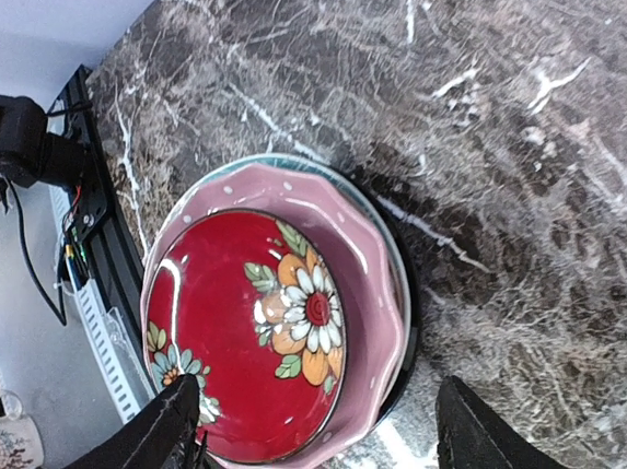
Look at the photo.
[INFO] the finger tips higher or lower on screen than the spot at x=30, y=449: higher
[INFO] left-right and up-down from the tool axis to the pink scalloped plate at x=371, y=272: right 2.7 centimetres, then down 2.2 centimetres
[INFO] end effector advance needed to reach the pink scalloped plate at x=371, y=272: 9.2 centimetres
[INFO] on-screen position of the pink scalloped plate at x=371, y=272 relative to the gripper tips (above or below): above
